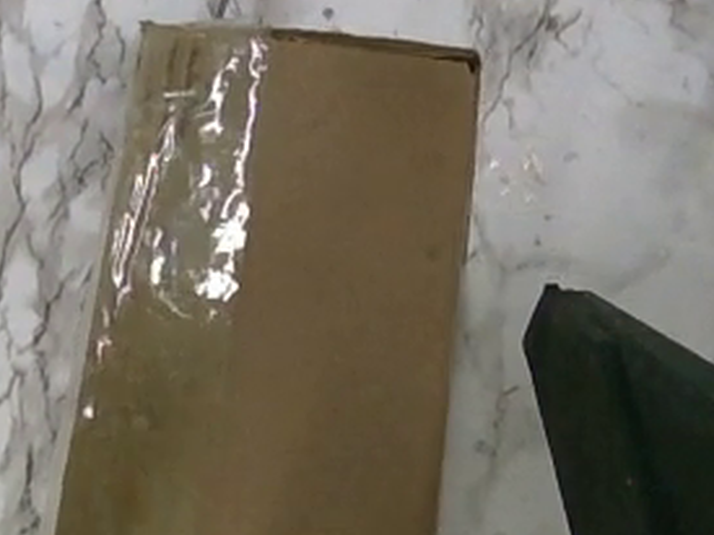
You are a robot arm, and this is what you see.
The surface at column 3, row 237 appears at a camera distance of 15 inches.
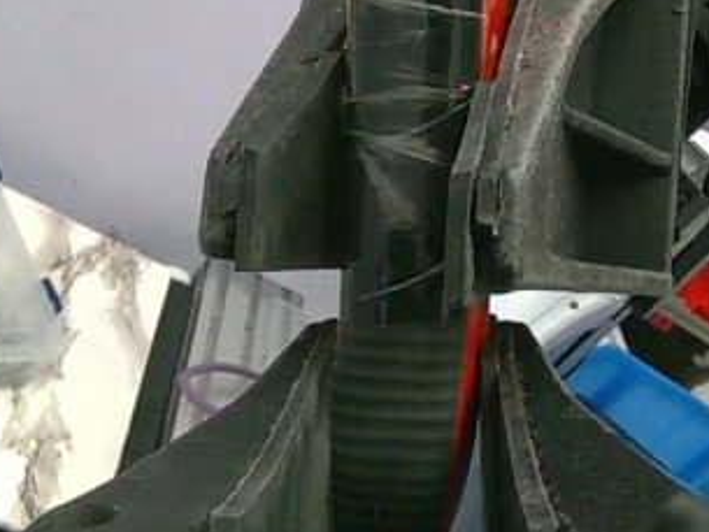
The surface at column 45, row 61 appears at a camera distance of 27 inches.
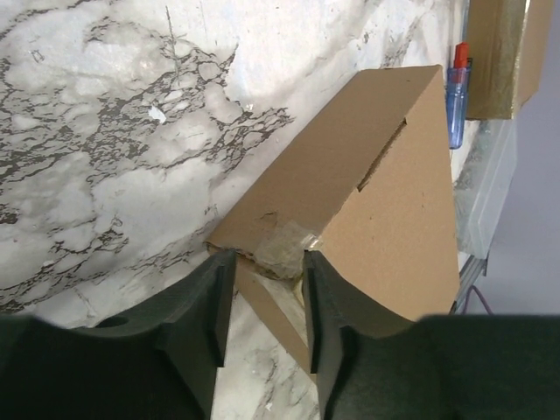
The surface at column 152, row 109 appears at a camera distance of 6 inches.
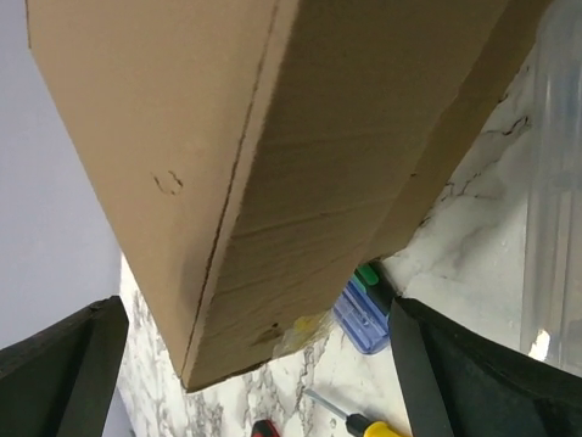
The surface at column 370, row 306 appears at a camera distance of 10 inches.
